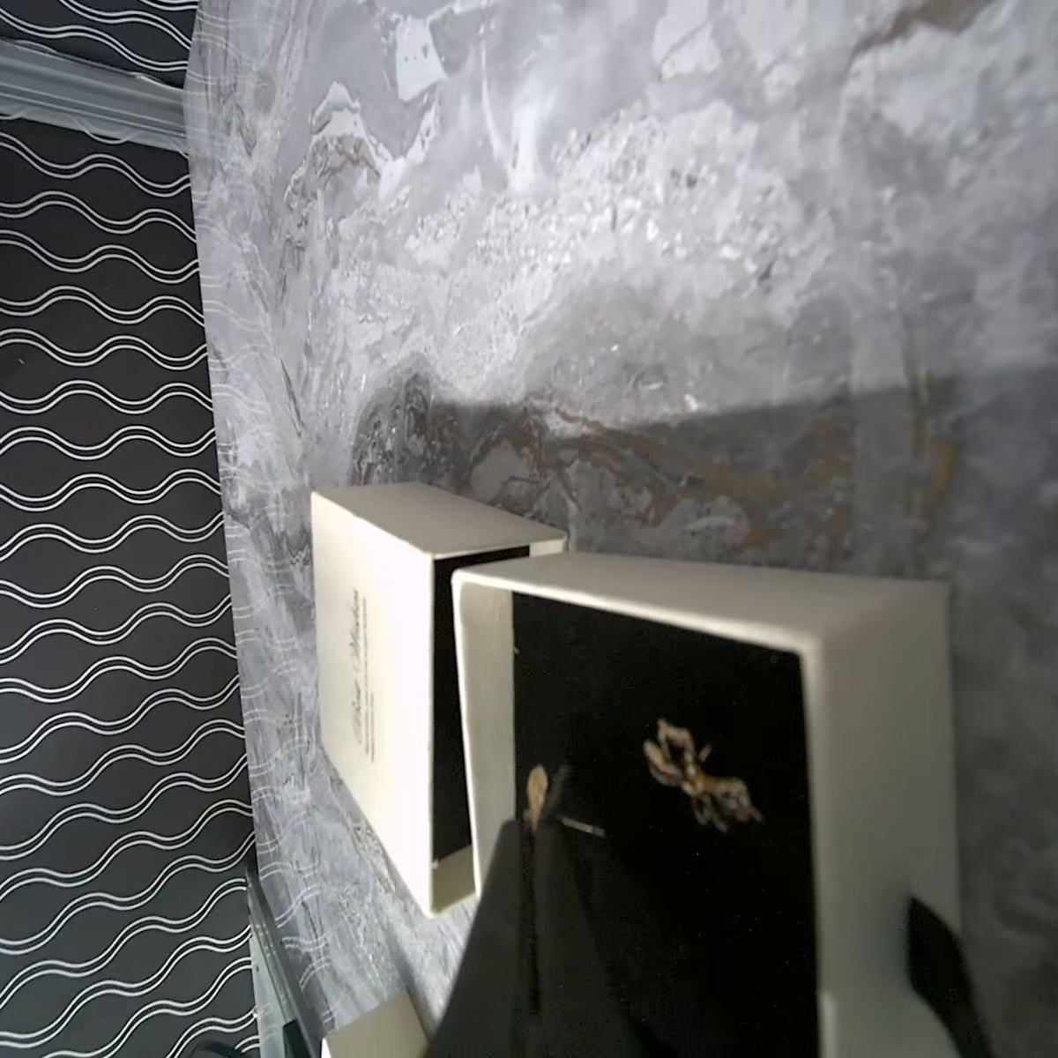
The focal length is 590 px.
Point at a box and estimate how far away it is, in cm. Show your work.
Position in the image: (573, 611)
Opposite edges: (472, 804), (954, 804)
Span in pixels = 954 − 472 = 482 px
True span ≈ 7.9 cm
Depth = focal length × true span / span in pixels = 590 × 7.9 / 482 = 9.7 cm
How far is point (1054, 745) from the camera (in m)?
0.07
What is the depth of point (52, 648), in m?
0.54
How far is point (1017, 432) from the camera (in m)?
0.07
